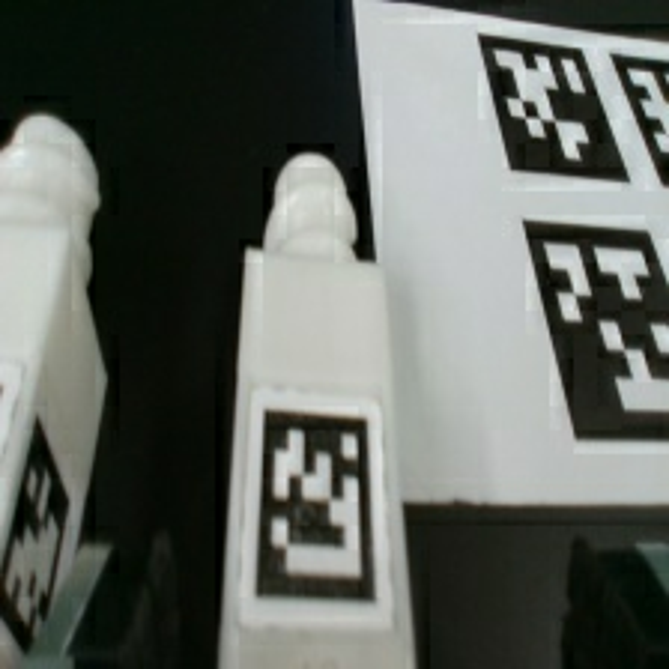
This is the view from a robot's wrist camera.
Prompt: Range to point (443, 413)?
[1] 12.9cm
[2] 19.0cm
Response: [1] 12.9cm

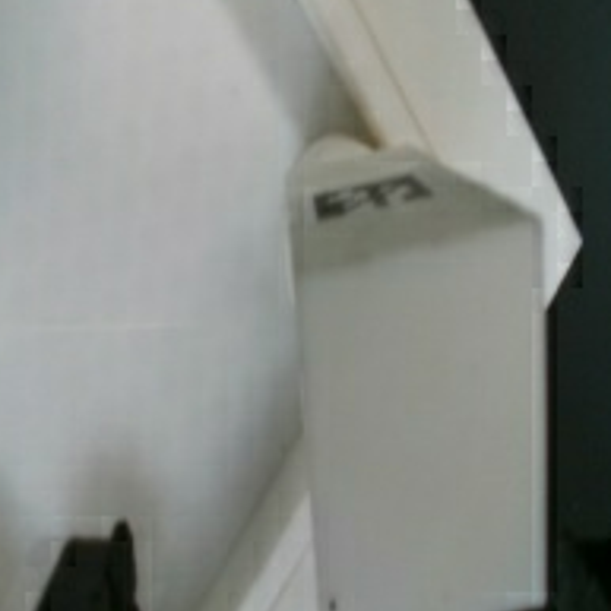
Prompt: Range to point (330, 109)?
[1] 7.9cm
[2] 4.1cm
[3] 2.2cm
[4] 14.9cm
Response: [4] 14.9cm

